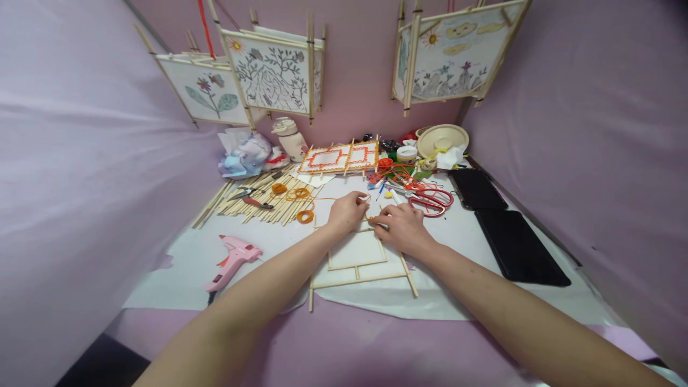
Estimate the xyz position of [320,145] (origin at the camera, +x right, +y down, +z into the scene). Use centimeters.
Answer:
(-10.4, -24.6, 66.3)

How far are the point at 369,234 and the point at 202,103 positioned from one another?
1.818ft

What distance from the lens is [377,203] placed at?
16.44 inches

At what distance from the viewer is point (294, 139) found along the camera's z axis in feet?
1.850

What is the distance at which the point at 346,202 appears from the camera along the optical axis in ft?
1.107

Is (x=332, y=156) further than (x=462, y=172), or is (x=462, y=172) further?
(x=332, y=156)

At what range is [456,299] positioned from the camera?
0.809ft

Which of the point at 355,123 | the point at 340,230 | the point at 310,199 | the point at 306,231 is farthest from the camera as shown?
the point at 355,123

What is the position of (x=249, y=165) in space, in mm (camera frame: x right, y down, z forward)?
(-307, -115, 535)

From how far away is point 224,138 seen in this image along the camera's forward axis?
0.492m

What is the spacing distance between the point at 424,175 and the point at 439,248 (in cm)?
27.6

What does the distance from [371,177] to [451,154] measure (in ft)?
0.727

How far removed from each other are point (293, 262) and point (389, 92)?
621mm

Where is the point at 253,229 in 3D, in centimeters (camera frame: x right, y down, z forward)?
(-22.8, 11.8, 41.7)

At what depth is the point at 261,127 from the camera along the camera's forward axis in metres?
0.582

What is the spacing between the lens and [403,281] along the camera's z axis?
0.281m

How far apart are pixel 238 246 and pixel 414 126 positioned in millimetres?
667

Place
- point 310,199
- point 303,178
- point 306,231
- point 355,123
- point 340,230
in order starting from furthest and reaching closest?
point 355,123 > point 303,178 > point 310,199 > point 306,231 > point 340,230

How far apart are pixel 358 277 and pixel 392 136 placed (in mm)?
558

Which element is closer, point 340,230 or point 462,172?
point 340,230

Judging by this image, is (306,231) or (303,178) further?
(303,178)

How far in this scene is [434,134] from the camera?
0.507 m

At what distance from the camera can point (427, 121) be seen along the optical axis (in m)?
0.563
